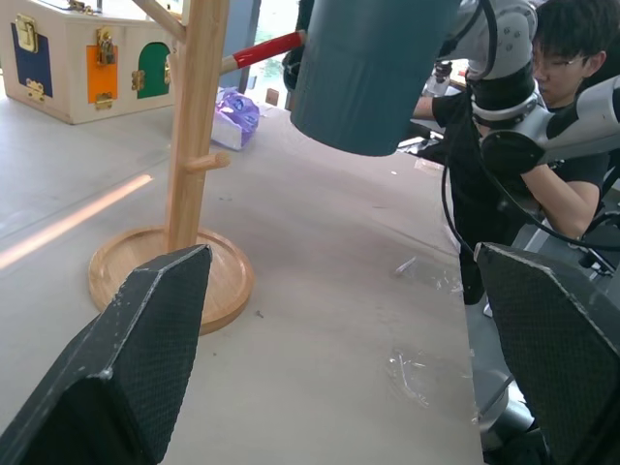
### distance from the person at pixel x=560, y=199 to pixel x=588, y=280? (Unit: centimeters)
Approximately 95.3 cm.

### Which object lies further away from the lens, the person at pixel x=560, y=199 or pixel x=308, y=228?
The person at pixel x=560, y=199.

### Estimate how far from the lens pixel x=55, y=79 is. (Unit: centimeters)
Approximately 45.9 cm.

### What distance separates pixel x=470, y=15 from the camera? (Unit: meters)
Approximately 0.314 m.

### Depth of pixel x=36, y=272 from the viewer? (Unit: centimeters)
Approximately 27.1 cm.

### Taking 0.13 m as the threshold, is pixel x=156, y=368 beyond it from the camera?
No.

